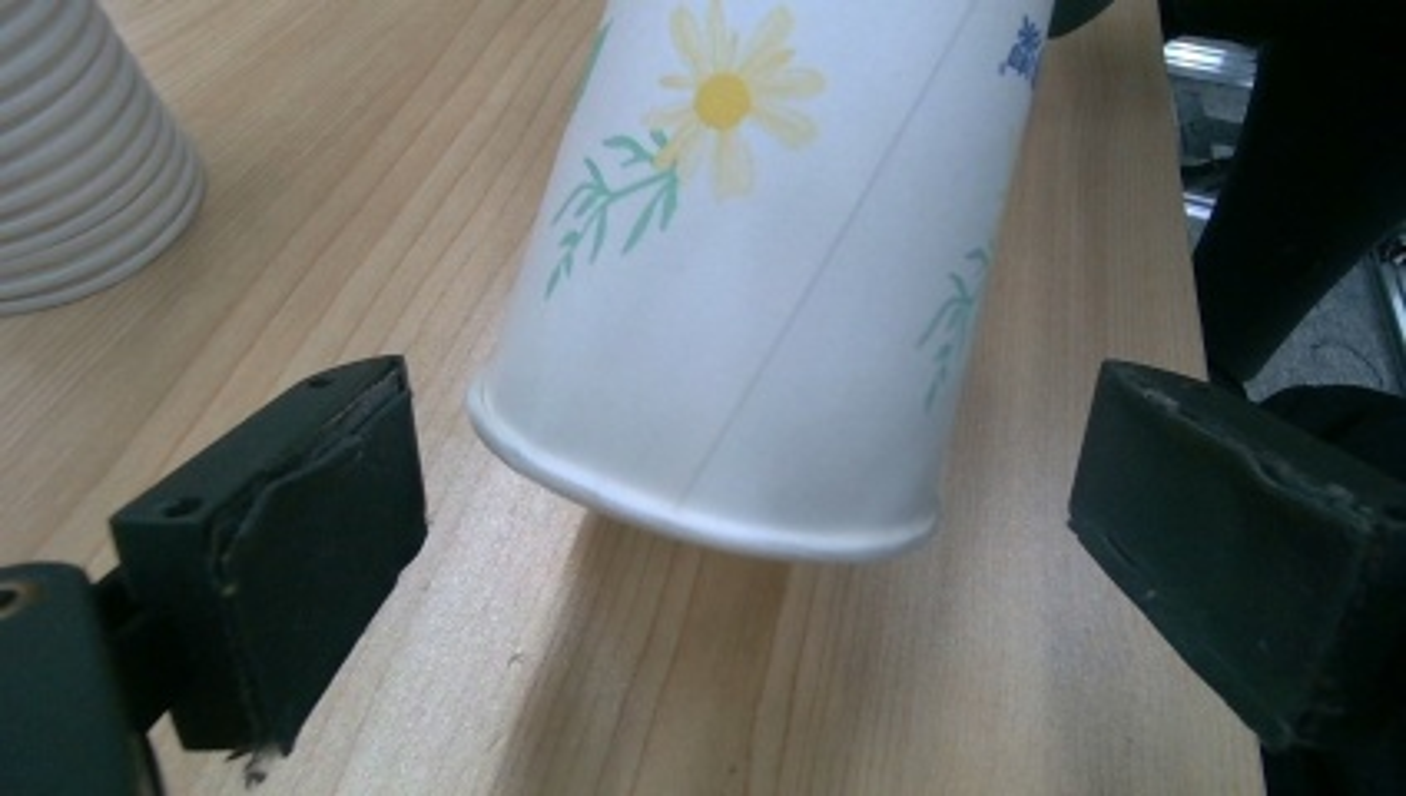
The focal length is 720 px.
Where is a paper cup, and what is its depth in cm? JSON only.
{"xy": [714, 389], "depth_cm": 7.9}
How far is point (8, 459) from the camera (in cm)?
14.7
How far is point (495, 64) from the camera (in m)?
0.229
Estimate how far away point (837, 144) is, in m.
0.076
